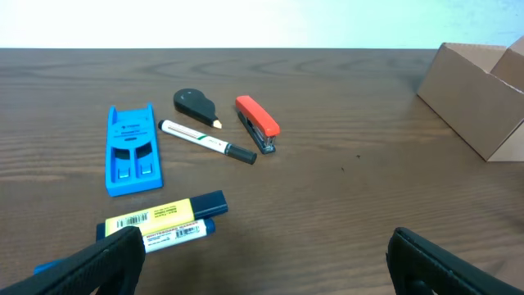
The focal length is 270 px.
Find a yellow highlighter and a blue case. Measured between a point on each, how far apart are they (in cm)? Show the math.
Yellow highlighter: pixel (201, 207), depth ≈ 25.6 cm
Blue case: pixel (133, 173), depth ≈ 27.5 cm
Gap in the image plane ≈ 8.1 cm
Depth gap = 27.5 - 25.6 = 1.9 cm
Total distance = sqrt(gap in the image plane^2 + depth gap^2) = sqrt(8.1^2 + 1.9^2) = 8.3 cm
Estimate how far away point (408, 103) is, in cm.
48.3
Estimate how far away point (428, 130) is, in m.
0.424
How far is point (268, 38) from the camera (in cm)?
60.6
